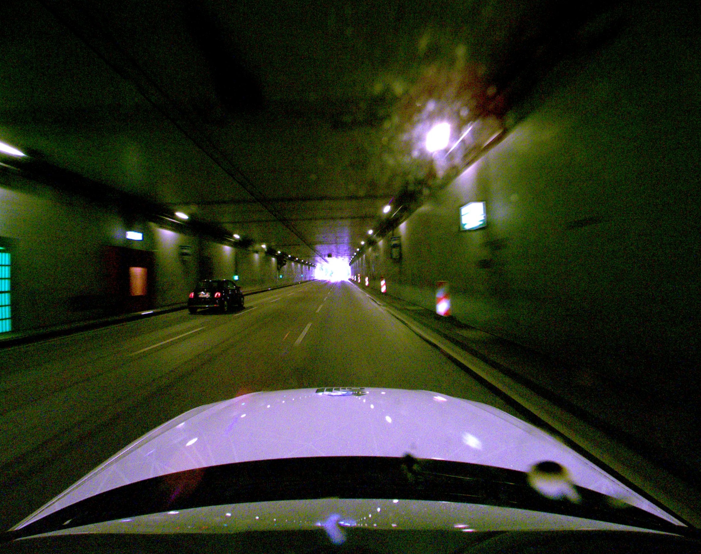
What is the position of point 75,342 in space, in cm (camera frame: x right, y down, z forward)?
(-693, 162, 726)

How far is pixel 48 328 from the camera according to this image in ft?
28.1

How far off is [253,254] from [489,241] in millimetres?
27776

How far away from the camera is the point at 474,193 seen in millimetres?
7672

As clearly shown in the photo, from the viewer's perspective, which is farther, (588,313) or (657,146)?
(588,313)

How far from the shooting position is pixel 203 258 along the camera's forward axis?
19262 millimetres

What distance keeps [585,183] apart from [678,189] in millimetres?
1173

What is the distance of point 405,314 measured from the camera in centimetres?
1158

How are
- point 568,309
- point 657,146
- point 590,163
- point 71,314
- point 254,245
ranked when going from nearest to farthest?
point 657,146 < point 590,163 < point 568,309 < point 71,314 < point 254,245

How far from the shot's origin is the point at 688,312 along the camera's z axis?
3.13 meters

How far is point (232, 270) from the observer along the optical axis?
81.4 feet

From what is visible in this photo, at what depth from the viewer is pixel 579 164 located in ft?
14.3

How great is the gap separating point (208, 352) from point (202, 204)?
10093mm

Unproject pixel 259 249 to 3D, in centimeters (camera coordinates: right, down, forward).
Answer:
(-1040, -315, 3374)

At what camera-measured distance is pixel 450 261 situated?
948cm

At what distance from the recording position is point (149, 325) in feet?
32.6

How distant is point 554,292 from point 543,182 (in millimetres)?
1788

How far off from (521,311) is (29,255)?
12942 millimetres

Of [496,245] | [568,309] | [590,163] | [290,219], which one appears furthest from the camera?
[290,219]

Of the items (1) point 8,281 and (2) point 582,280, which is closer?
(2) point 582,280

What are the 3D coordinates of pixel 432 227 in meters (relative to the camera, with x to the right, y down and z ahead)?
(2.95, -1.78, 11.03)

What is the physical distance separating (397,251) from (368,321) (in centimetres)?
750

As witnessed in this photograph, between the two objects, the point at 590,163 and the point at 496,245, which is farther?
the point at 496,245
